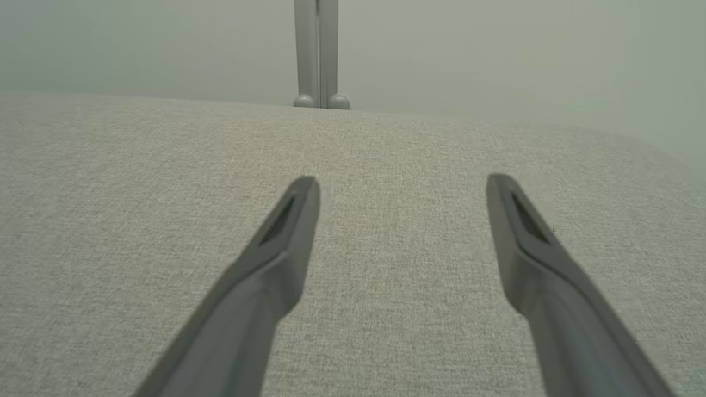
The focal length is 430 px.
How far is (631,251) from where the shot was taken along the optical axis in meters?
0.29

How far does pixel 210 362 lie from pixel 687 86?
1014 mm

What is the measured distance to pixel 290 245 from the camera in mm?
90

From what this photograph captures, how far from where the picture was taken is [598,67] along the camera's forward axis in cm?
74.5

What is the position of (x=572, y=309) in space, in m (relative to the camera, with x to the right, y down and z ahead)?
(0.038, 0.019, 0.072)

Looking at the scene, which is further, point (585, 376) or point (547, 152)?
point (547, 152)

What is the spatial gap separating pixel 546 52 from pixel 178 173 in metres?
0.67

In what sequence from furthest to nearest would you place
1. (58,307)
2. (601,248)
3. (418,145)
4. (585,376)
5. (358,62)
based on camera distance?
(358,62), (418,145), (601,248), (58,307), (585,376)

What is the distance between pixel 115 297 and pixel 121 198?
0.294 feet

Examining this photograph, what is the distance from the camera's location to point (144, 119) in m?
0.41

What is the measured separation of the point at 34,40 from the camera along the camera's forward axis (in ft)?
2.32

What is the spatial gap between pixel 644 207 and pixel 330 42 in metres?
0.55

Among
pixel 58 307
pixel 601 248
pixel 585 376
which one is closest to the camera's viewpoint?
pixel 585 376

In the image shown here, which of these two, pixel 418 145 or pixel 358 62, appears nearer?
pixel 418 145

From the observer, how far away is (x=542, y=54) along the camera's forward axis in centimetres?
72.9

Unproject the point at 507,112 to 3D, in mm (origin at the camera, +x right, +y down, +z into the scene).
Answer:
(302, -167, 797)

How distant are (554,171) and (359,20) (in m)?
0.46

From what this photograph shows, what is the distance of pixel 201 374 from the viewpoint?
0.220 feet

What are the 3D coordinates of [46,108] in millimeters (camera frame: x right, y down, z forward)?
(-294, -86, 416)

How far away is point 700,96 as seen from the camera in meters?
0.78

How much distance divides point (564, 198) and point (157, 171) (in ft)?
1.05

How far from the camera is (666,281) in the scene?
10.69 inches

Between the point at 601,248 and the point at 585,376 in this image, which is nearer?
the point at 585,376
